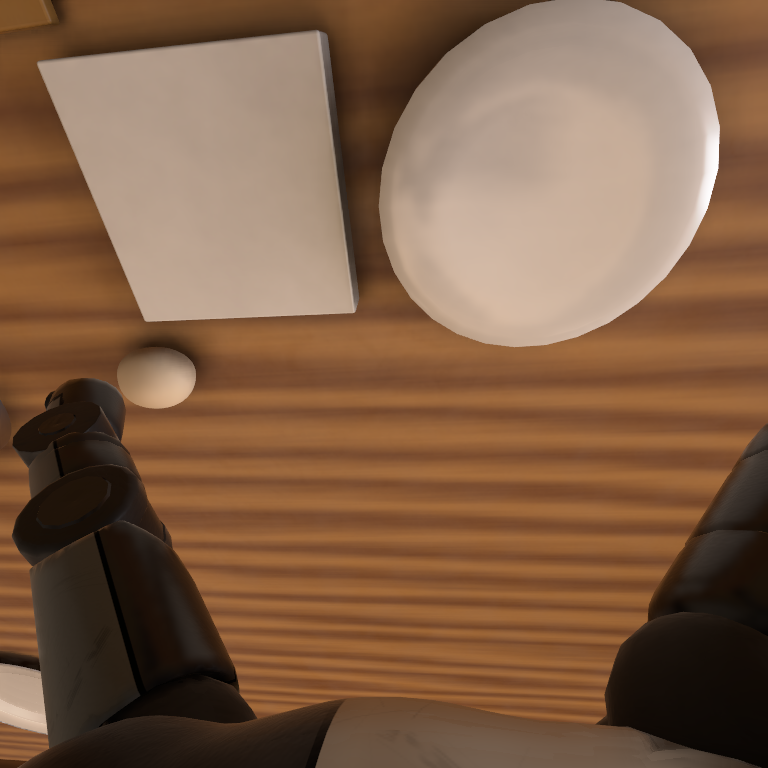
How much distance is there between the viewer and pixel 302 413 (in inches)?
16.16

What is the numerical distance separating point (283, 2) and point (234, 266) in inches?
5.87

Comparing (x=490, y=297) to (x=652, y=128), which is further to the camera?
(x=490, y=297)

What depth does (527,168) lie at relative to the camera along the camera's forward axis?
0.798 ft

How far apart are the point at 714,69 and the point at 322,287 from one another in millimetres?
255

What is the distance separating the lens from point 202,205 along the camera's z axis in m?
0.29

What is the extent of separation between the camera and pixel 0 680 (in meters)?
0.81

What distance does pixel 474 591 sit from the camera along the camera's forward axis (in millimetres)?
550

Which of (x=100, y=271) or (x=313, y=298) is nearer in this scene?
(x=313, y=298)

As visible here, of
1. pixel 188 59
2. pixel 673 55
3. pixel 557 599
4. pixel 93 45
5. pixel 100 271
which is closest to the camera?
pixel 673 55

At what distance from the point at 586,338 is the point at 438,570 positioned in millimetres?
326

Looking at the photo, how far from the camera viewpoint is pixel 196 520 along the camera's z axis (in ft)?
1.68

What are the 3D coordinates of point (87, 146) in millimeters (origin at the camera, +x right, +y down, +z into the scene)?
(-178, -142, 272)

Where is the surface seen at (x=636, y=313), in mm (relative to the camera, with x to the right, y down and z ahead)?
(185, -52, 333)

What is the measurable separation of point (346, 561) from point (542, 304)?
0.39m

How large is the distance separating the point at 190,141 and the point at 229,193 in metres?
0.03

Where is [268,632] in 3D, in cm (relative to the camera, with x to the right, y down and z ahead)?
(-16.4, 35.3, 64.6)

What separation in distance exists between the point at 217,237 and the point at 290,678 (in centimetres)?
71.2

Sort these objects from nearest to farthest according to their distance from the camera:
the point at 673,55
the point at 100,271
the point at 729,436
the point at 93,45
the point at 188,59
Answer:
the point at 673,55 → the point at 188,59 → the point at 93,45 → the point at 100,271 → the point at 729,436

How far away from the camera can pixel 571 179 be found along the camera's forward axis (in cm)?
24.5

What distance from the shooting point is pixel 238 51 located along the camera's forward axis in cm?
24.0

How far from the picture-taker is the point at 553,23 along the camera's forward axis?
205mm

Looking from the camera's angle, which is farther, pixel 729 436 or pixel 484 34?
pixel 729 436
